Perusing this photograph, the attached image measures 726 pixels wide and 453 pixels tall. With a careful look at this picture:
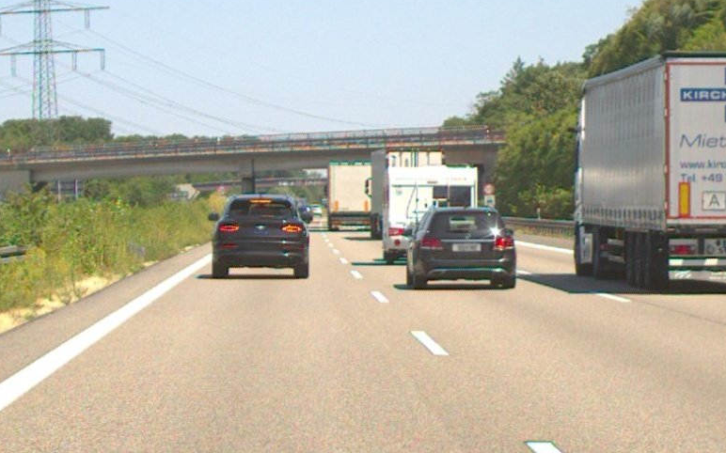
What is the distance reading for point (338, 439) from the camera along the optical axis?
20.6 meters

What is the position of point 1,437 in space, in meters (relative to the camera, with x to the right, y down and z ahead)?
(-2.34, 1.36, 20.85)

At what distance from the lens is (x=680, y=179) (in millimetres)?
55622

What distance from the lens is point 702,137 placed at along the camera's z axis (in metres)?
52.4

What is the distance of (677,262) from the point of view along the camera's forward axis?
56.9 meters

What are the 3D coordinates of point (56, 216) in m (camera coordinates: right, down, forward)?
(-6.02, -0.19, 63.38)

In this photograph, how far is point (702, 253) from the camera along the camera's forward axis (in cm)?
5276

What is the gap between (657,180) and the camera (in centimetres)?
5877

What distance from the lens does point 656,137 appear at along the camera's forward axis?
193 ft

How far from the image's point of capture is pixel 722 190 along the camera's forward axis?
52.8m

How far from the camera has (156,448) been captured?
19.9 metres

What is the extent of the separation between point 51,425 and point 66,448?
6.72 ft

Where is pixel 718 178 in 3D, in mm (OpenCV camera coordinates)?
(5810, -784, 52686)
